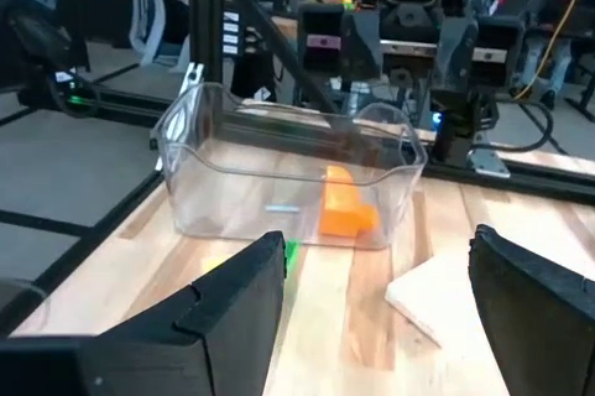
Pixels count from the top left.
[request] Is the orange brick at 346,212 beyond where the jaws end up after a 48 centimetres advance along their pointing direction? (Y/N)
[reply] N.
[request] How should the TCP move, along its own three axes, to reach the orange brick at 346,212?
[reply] Left 1.0 centimetres / down 10.9 centimetres / forward 26.3 centimetres.
